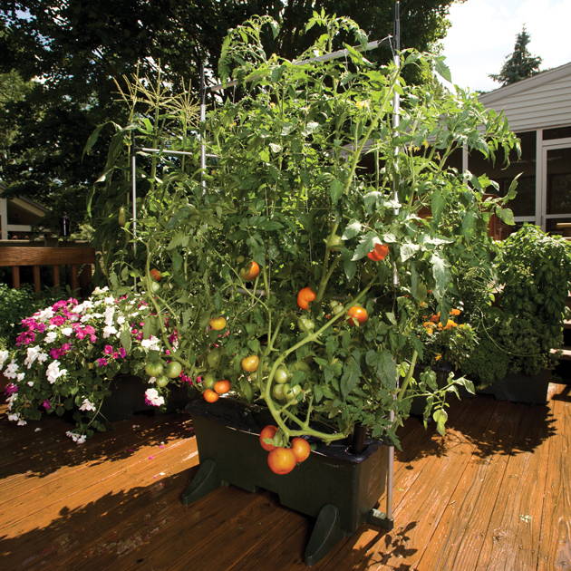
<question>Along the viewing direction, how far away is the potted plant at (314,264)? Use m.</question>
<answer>1.94 metres</answer>
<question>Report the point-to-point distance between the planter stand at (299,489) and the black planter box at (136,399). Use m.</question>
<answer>1.22 metres</answer>
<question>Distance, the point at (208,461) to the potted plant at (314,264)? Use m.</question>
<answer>0.94 metres</answer>
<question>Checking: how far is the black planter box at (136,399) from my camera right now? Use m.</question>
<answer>3.06 metres</answer>
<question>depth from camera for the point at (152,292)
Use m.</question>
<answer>1.94 metres</answer>
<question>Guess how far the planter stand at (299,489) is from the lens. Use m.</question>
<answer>2.14 metres</answer>
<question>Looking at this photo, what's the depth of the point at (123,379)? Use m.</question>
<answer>3.02 metres</answer>
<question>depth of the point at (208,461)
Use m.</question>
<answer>2.37 metres</answer>
